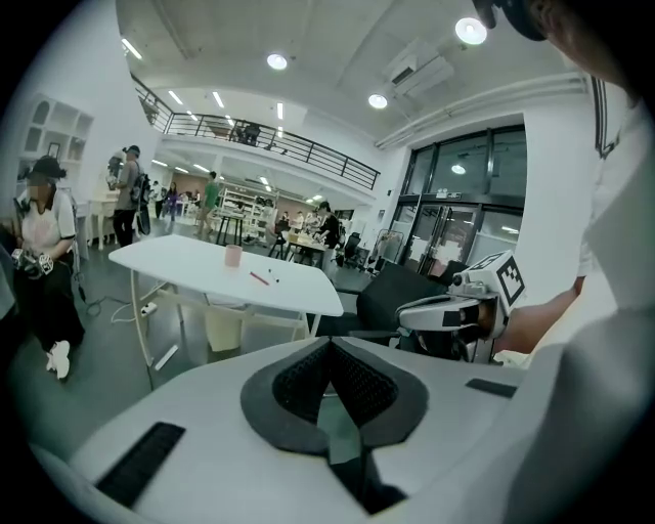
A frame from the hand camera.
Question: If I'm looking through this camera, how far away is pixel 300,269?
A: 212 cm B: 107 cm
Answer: B: 107 cm

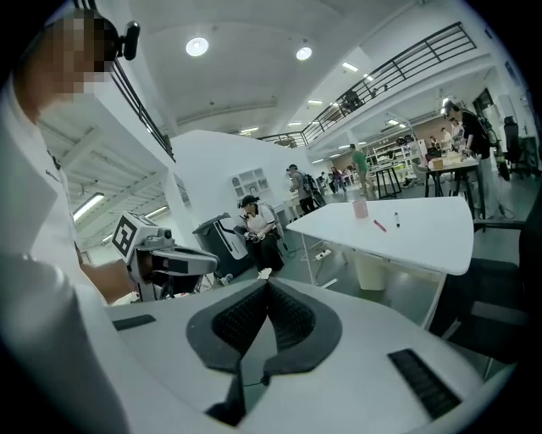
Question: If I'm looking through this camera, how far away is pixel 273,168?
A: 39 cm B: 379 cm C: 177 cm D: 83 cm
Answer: B: 379 cm

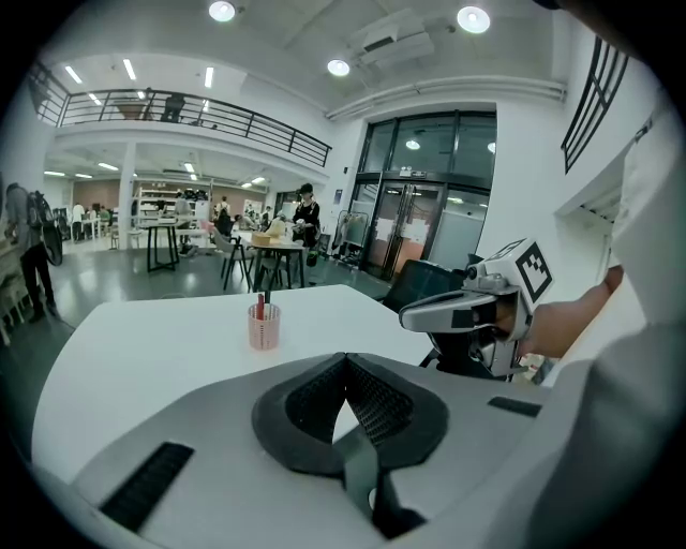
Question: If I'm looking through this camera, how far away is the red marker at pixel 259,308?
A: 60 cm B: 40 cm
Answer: B: 40 cm

